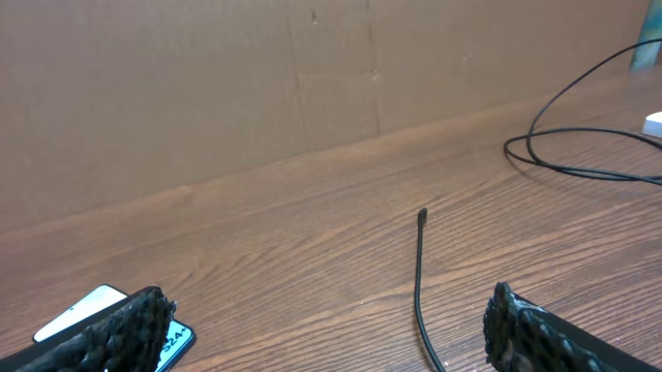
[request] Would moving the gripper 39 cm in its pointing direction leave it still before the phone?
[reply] No.
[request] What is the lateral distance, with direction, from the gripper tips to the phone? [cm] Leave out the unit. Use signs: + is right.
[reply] -24.0
